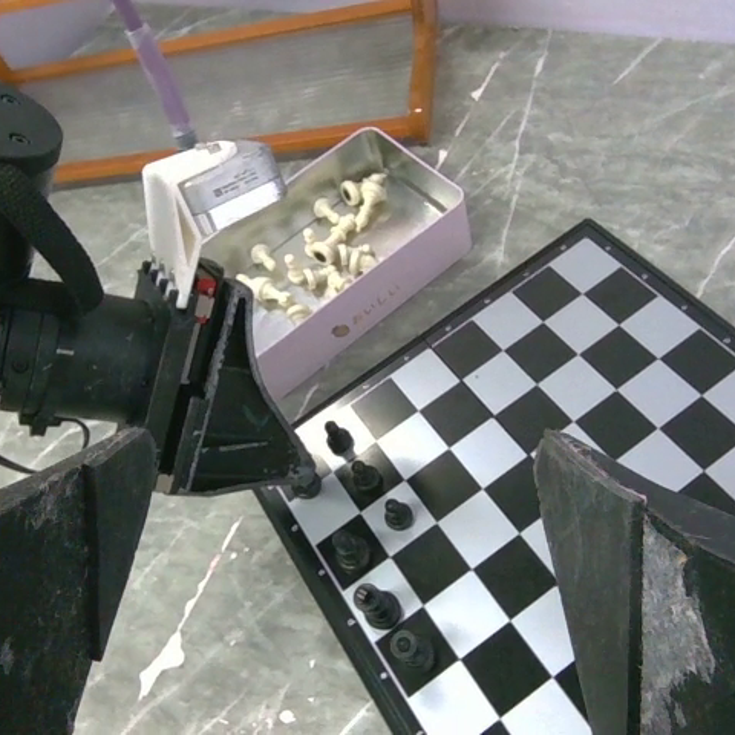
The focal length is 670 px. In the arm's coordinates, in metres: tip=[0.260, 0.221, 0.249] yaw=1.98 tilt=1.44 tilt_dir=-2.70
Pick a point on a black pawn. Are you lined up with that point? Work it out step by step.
Black pawn: pixel (377, 604)
Spot straight below the gripper: (464, 636)
Gap right in the picture ≈ -0.037 m
Gap up in the picture ≈ 0.011 m
Picture right, in the arm's axes = (cos(yaw), sin(yaw)) = (cos(1.98), sin(1.98)) = (-0.398, 0.917)
Picture up, in the arm's axes = (-sin(yaw), cos(yaw)) = (-0.917, -0.398)
Move = gap right · picture right + gap up · picture up = -0.037 · (-0.398, 0.917) + 0.011 · (-0.917, -0.398) = (0.005, -0.038) m
Target = tip + move = (0.260, 0.221) + (0.005, -0.038) = (0.265, 0.183) m
Length of the move = √(0.005² + (-0.038)²) = 0.038 m
Lined up (within 0.02 m)? 0.038 ≥ 0.02, so no
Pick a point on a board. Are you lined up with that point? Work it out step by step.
Board: pixel (588, 352)
Spot straight below the gripper: (464, 636)
Gap right in the picture ≈ 0.086 m
Gap up in the picture ≈ 0.156 m
Picture right, in the arm's axes = (cos(yaw), sin(yaw)) = (cos(1.98), sin(1.98)) = (-0.398, 0.917)
Picture up, in the arm's axes = (-sin(yaw), cos(yaw)) = (-0.917, -0.398)
Move = gap right · picture right + gap up · picture up = 0.086 · (-0.398, 0.917) + 0.156 · (-0.917, -0.398) = (-0.177, 0.017) m
Target = tip + move = (0.260, 0.221) + (-0.177, 0.017) = (0.083, 0.238) m
Length of the move = √((-0.177)² + 0.017²) = 0.178 m
Lined up (within 0.02 m)? 0.178 ≥ 0.02, so no
